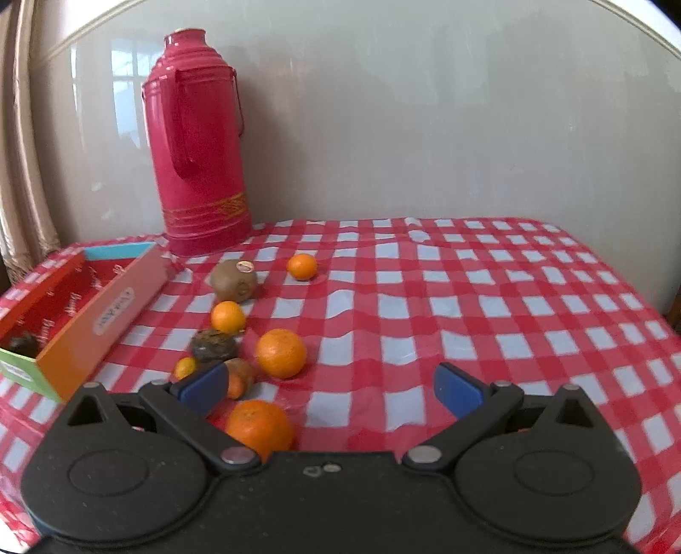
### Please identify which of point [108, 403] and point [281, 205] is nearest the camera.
Of point [108, 403] and point [281, 205], the one in front from the camera's view is point [108, 403].

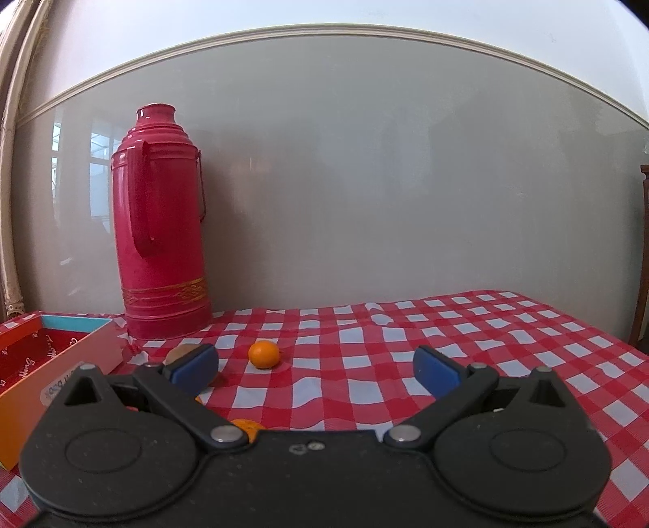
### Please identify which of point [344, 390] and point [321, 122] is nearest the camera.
Of point [344, 390] and point [321, 122], the one in front from the camera's view is point [344, 390].

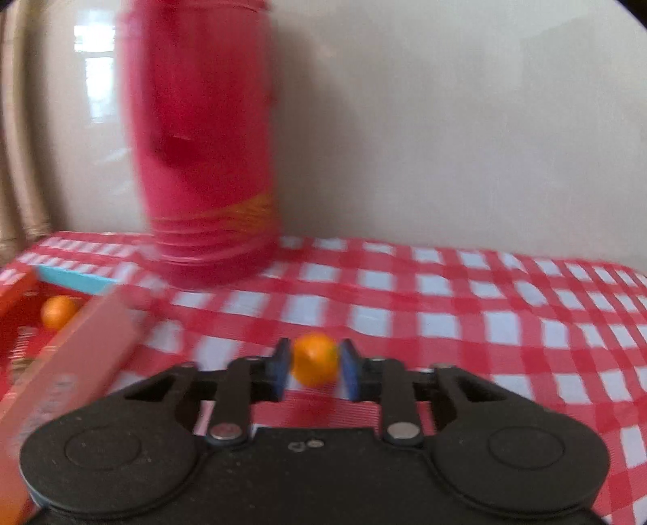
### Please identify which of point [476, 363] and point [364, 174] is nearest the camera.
Of point [476, 363] and point [364, 174], the one in front from the camera's view is point [476, 363].

